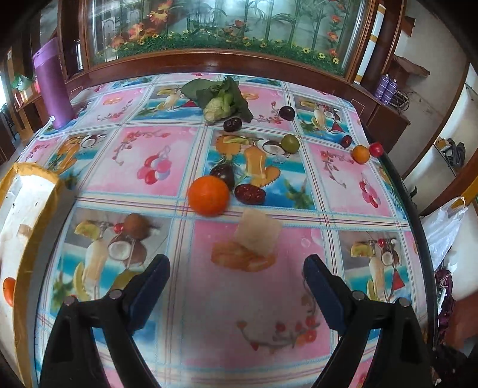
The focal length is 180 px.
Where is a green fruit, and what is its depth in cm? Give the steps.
Location: (290, 144)
Endpoints: (283, 136), (297, 152)
Apparent size = √((297 - 283)² + (152 - 136)²) = 21 px
Real size ≈ 2.7 cm
Depth = focal length × real size / apparent size = 180 × 2.7 / 21 = 23.1 cm
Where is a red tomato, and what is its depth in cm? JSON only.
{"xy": [376, 148], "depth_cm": 26.6}
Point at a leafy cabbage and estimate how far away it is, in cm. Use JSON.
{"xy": [221, 100], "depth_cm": 23.2}
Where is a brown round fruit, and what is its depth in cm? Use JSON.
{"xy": [135, 225], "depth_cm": 13.2}
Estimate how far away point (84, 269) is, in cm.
11.8
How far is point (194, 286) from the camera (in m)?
0.131
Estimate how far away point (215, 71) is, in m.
0.880
